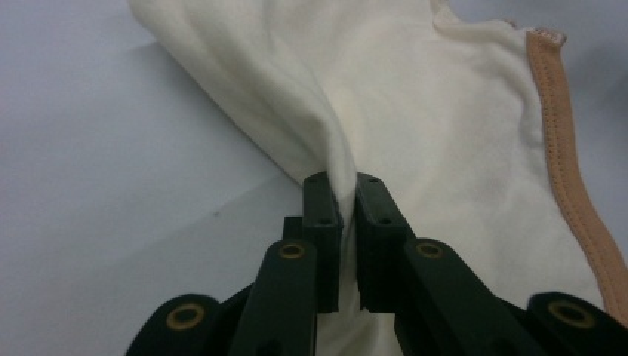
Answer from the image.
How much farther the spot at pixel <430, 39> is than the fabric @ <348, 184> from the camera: 0.049 meters.
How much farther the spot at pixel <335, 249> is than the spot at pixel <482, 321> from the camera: 0.025 meters.
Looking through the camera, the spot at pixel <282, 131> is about 0.095 meters away.
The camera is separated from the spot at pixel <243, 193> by 0.110 meters.
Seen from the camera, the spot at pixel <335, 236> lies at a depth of 0.074 meters.
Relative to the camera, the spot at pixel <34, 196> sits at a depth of 0.093 meters.
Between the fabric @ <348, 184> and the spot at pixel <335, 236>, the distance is 0.021 meters.
